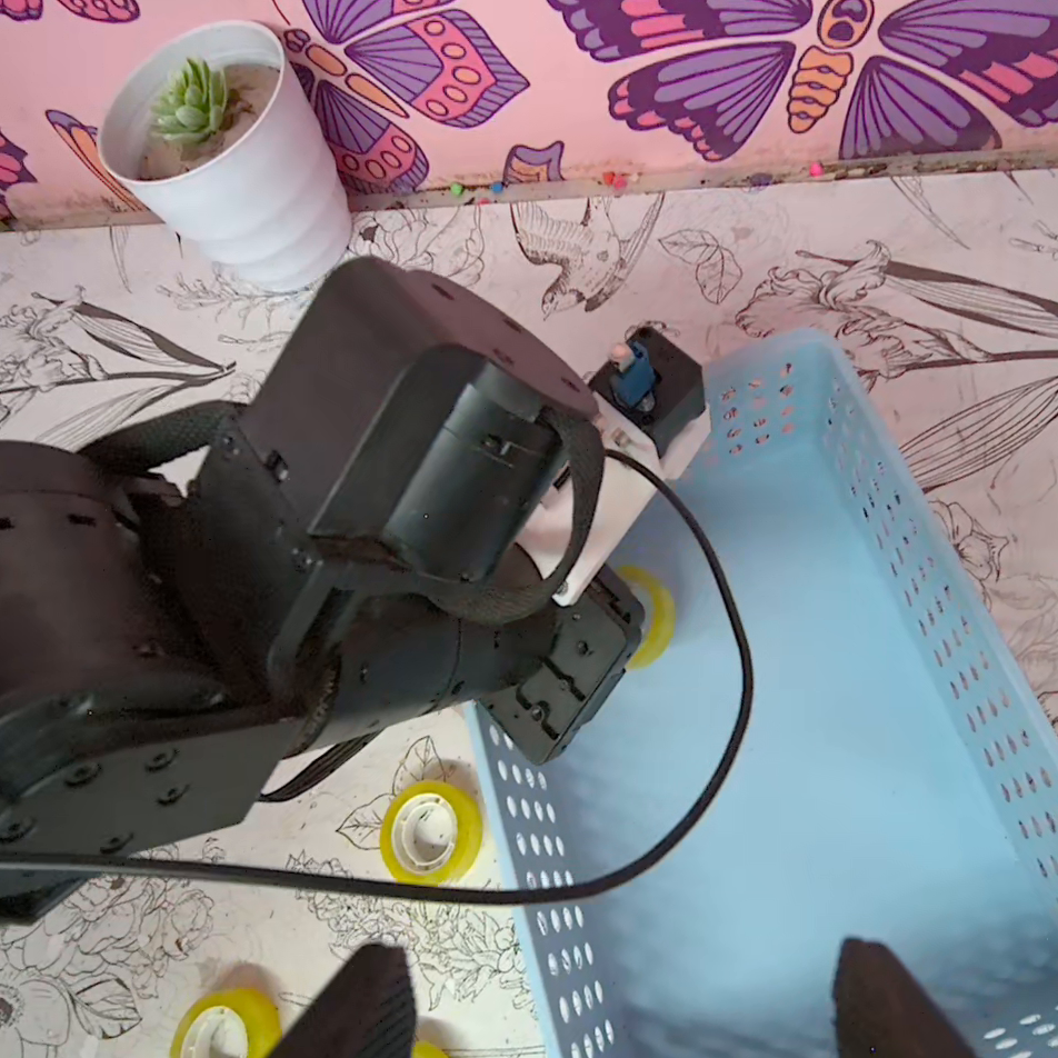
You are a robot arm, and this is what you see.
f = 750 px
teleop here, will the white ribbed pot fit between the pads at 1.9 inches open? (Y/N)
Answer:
N
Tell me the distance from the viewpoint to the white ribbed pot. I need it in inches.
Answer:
18.9 inches
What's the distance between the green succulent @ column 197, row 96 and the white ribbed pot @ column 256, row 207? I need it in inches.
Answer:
2.7 inches
